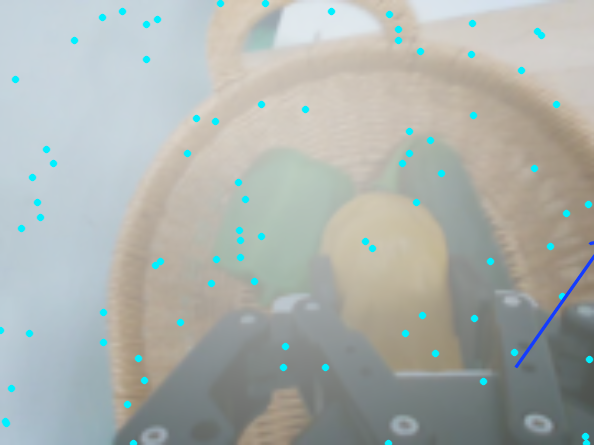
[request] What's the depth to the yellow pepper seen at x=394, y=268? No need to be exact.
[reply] 18 cm
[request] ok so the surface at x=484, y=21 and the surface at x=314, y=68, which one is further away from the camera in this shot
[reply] the surface at x=484, y=21
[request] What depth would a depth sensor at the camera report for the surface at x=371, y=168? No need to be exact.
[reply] 33 cm
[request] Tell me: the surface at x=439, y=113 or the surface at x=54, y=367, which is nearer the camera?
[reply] the surface at x=439, y=113
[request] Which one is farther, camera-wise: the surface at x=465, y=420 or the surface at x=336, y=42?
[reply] the surface at x=336, y=42
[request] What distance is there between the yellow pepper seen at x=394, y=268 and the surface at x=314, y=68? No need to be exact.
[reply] 16 cm
